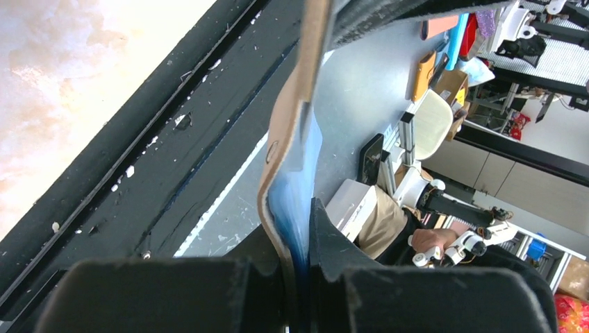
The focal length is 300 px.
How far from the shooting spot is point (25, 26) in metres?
0.175

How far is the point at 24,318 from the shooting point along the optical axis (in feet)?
0.797

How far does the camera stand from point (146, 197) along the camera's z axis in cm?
28.6

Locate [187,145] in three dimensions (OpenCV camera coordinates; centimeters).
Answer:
(-11.1, -2.1, 30.0)

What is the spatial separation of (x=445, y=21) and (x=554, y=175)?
424.6 cm

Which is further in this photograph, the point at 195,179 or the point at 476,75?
the point at 476,75

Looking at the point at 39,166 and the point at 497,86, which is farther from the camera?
the point at 497,86

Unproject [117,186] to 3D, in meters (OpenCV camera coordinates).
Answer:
(-0.159, 0.017, 0.260)

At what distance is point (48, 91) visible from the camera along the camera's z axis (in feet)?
0.643

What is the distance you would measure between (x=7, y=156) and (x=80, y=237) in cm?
9.0

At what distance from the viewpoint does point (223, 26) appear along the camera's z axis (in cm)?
27.9

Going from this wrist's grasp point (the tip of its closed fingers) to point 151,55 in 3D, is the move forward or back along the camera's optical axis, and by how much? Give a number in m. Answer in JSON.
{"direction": "forward", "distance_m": 0.088}

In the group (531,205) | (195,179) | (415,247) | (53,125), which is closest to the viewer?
(53,125)

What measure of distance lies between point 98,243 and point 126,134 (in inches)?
4.08

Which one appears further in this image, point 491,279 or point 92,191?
point 92,191

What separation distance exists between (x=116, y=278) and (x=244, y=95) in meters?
0.314

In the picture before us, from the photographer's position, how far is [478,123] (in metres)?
4.660

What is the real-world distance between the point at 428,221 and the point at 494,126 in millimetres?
4482

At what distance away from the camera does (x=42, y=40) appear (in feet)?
0.601

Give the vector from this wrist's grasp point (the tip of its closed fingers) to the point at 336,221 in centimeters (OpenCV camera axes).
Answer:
(7.5, 9.2, 45.7)

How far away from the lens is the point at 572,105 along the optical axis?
13.225 feet

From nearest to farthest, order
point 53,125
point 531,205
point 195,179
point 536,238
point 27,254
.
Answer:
point 53,125
point 27,254
point 195,179
point 536,238
point 531,205

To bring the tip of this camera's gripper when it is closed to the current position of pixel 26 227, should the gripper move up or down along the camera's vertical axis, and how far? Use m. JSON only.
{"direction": "down", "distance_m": 0.026}

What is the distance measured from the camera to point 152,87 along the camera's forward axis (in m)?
0.251

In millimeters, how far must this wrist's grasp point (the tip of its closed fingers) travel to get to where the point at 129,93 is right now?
178

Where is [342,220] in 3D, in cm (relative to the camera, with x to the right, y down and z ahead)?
(8.6, 10.9, 60.3)

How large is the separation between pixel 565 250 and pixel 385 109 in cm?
396.2
